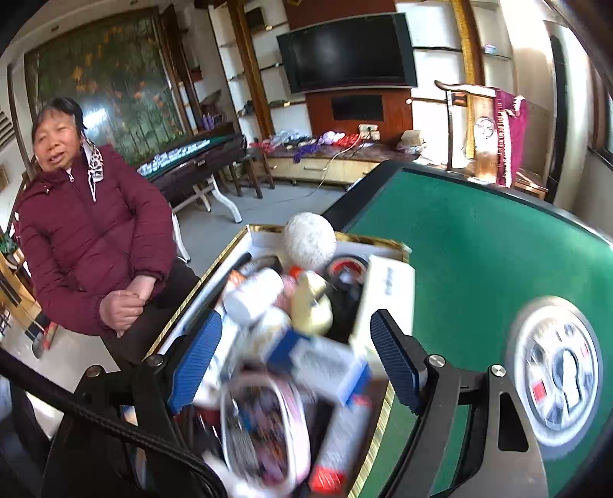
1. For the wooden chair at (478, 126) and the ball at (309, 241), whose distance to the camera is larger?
The wooden chair is the more distant one.
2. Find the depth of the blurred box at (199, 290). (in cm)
The camera is 25.3 cm from the blurred box at (199, 290).
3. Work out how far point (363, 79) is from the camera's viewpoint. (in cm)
147.3 cm.
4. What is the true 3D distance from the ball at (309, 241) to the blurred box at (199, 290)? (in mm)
136 mm or so.
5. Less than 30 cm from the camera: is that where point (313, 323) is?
Yep
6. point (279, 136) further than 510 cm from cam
Nope
